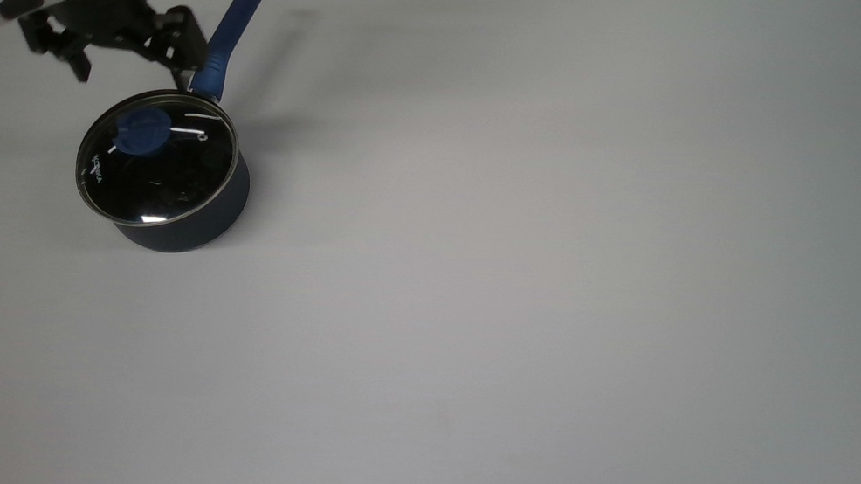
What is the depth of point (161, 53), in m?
0.694
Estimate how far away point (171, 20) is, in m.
0.666
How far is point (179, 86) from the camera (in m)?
0.742
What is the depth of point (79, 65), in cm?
72.7
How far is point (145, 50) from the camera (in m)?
0.681
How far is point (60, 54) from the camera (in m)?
0.700
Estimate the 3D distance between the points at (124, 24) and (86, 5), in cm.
3.9
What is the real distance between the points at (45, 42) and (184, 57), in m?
0.124
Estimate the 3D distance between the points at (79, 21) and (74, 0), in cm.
2.5
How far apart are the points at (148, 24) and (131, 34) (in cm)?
2.1
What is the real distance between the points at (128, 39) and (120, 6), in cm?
5.3
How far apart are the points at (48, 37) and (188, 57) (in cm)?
12.7
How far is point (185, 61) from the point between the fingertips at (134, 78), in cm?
7.6
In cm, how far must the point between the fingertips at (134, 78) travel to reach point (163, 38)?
7.6
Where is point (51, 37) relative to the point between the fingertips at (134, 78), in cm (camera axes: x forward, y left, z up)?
-5.4, 5.1, 2.6
